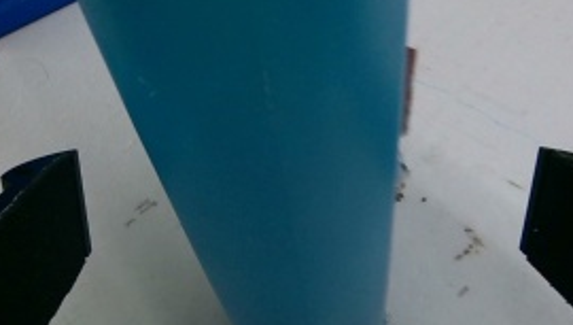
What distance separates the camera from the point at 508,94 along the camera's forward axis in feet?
0.715

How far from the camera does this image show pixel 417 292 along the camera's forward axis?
164 millimetres

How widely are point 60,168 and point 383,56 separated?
0.201 feet

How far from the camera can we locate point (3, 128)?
0.240m

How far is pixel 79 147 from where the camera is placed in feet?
0.737

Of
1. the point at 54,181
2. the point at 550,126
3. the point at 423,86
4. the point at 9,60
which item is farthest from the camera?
the point at 9,60

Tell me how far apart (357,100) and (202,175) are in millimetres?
27

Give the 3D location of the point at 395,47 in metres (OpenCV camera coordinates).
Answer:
(0.016, -0.017, 0.068)

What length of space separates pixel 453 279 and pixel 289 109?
0.127 metres

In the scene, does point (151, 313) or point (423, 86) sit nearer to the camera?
point (151, 313)

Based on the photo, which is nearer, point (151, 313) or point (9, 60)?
point (151, 313)

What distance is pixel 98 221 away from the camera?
0.195 metres

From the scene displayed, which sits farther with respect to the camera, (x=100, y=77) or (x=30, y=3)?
(x=30, y=3)

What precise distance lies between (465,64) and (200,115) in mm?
202

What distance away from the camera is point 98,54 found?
274 mm

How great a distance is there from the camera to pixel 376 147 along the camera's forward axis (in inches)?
3.04

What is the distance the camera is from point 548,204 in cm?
9.1

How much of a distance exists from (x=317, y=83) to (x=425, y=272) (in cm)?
12.6

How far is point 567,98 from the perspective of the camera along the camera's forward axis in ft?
0.699

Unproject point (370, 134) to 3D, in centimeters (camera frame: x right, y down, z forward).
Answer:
(1.3, -0.4, 7.4)

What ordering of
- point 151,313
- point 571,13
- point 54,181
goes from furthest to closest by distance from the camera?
point 571,13
point 151,313
point 54,181

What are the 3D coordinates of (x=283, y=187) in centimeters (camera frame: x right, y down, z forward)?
(-0.1, 0.4, 7.3)

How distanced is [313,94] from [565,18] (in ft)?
0.802
